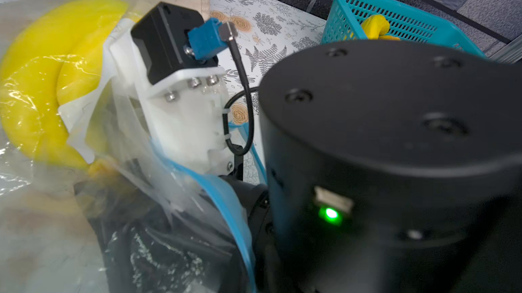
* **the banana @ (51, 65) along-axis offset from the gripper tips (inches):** 4.0
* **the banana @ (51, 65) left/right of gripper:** left
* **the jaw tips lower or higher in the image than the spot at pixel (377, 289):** higher
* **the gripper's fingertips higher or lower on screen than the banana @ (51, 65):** lower
